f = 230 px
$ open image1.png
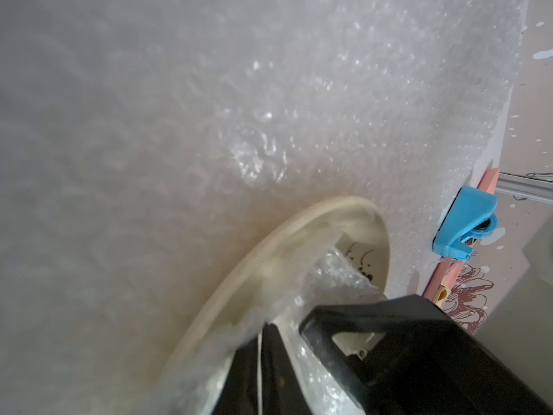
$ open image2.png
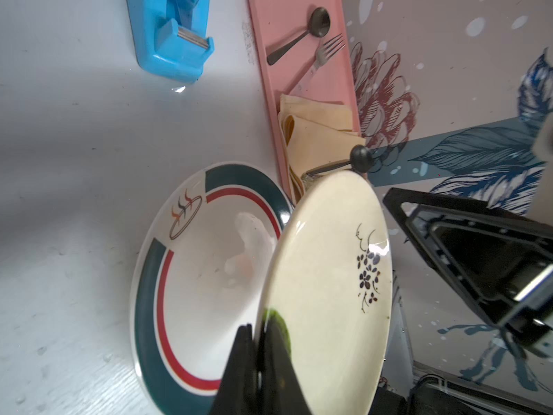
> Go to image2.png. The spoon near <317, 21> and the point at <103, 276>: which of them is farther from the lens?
The spoon near <317, 21>
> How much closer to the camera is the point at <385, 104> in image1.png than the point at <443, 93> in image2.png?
37.0 centimetres
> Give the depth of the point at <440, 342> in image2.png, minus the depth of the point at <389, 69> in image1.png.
54.7 centimetres
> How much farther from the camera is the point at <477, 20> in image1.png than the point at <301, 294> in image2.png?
3.2 centimetres
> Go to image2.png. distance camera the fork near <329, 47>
Approximately 40.7 centimetres
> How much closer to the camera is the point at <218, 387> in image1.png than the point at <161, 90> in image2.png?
9.3 centimetres
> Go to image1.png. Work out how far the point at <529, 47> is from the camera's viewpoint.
Approximately 36.6 centimetres
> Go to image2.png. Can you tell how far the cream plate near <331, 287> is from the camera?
Approximately 14.9 centimetres
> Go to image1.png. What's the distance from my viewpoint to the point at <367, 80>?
Approximately 9.1 centimetres
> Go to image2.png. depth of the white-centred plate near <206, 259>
Approximately 17.4 centimetres
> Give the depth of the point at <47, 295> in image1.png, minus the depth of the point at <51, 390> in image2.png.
-7.2 centimetres
